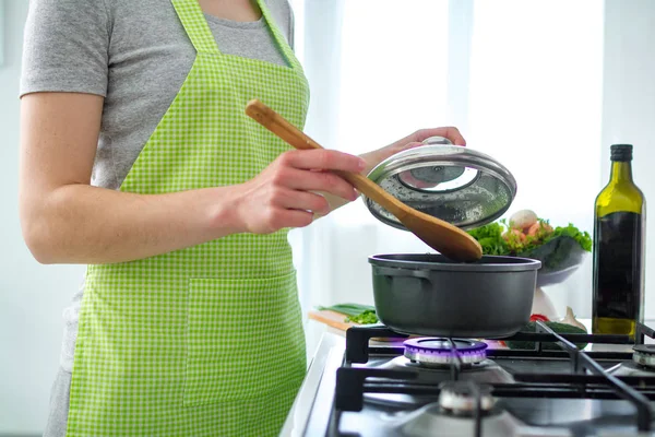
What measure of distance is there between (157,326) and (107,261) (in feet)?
0.37

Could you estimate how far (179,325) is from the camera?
0.88m

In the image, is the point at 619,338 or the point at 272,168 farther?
the point at 619,338

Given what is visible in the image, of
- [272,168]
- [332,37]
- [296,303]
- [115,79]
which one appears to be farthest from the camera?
[332,37]

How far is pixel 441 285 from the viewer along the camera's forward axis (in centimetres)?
73

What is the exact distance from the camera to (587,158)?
2.64 meters

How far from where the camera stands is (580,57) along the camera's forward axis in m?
2.65

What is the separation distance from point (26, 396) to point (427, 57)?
2101 mm

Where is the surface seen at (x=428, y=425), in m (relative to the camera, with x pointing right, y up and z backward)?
(0.08, -0.17, -0.55)

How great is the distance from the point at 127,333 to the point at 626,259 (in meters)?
0.73

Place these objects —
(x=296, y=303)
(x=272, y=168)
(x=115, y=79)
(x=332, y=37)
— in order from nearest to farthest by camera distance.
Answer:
1. (x=272, y=168)
2. (x=115, y=79)
3. (x=296, y=303)
4. (x=332, y=37)

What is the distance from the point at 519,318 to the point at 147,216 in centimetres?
45

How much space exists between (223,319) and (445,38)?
2.03 meters

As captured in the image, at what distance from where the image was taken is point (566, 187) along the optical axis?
2645mm

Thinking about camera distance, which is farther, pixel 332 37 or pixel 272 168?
pixel 332 37

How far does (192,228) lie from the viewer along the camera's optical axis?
2.52 ft

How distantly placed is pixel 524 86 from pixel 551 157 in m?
0.31

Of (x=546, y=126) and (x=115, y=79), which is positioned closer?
(x=115, y=79)

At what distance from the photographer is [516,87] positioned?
2.65 metres

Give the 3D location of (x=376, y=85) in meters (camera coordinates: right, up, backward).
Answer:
(0.19, 0.53, -2.63)

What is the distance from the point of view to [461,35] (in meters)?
2.64

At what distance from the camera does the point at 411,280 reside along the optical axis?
29.3 inches

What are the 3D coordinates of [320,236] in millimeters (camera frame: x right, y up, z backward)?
(-28, -71, -2605)
